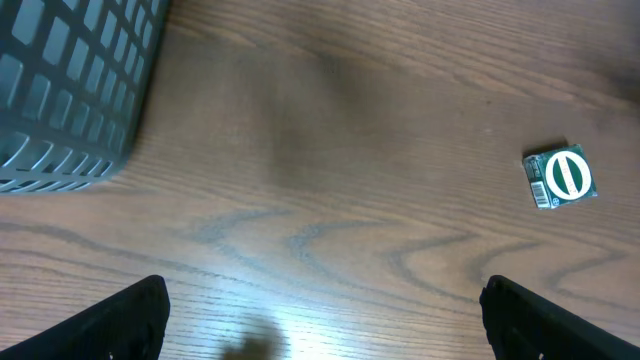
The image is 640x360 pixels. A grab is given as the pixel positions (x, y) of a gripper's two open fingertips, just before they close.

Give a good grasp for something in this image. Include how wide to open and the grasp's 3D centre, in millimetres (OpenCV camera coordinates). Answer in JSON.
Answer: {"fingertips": [[545, 143], [565, 211]], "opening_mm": 84, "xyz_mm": [280, -4, 387]}

